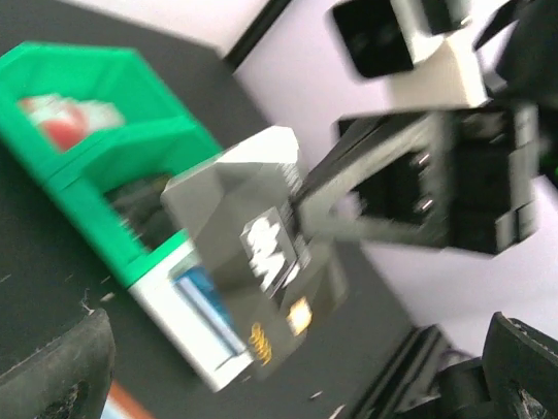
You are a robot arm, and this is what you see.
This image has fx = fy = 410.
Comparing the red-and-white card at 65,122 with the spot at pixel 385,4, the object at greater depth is the red-and-white card at 65,122.
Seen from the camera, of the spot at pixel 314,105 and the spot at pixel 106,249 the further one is the spot at pixel 314,105.
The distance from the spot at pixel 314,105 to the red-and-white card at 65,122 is 0.54 m.
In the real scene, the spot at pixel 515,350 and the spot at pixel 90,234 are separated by 0.36 m, point to point.
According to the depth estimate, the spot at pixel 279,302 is 0.16 m from the camera.
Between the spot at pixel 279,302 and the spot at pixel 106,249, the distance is 0.25 m.
